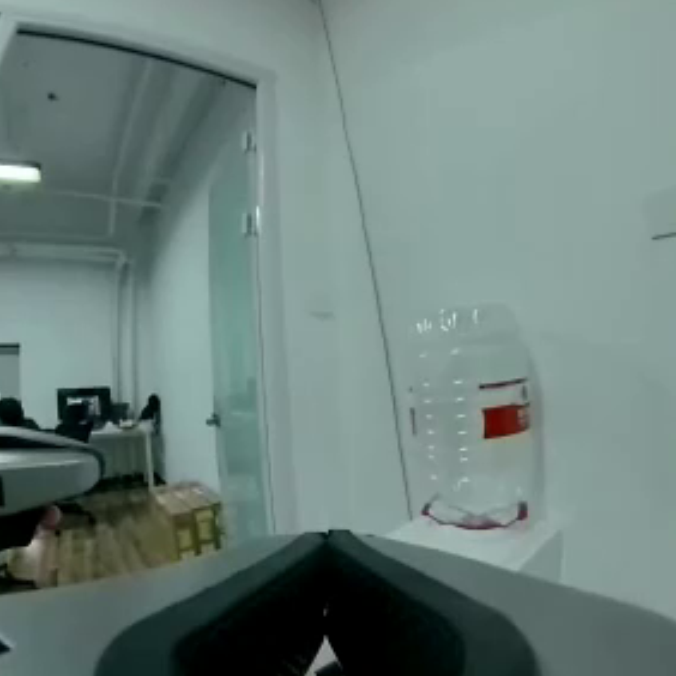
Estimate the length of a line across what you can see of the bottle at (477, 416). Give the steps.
Real size ≈ 23.5 cm
Endpoints: (410, 420), (530, 414)
Size in the image = √((530 - 410)² + (420 - 414)²) = 120 px
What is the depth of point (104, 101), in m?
2.488
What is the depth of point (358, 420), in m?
1.216
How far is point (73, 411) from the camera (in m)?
2.779
